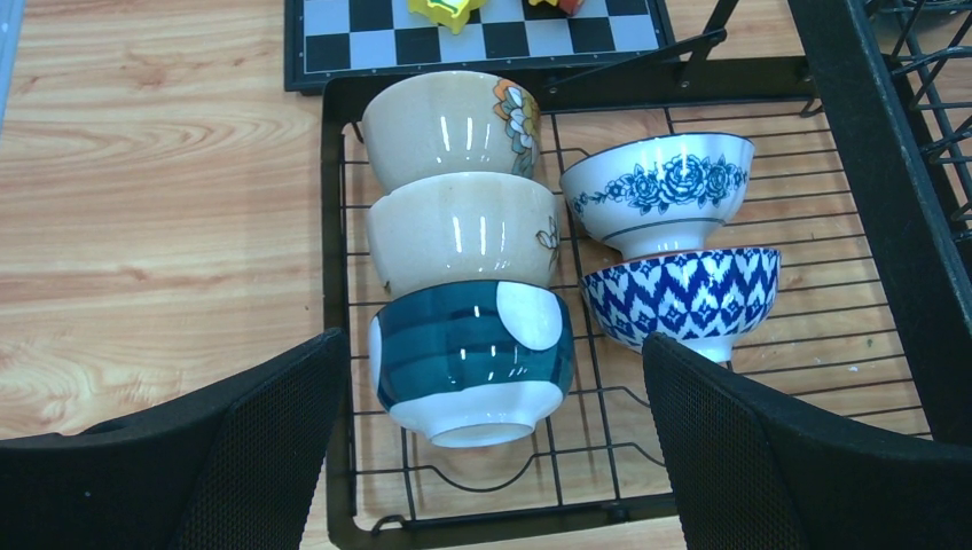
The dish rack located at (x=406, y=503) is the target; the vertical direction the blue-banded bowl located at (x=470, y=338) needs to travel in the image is down.
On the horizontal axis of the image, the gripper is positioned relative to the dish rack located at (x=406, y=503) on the right.
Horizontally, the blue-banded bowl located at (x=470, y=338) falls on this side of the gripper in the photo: left
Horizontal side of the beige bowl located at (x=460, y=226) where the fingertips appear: right
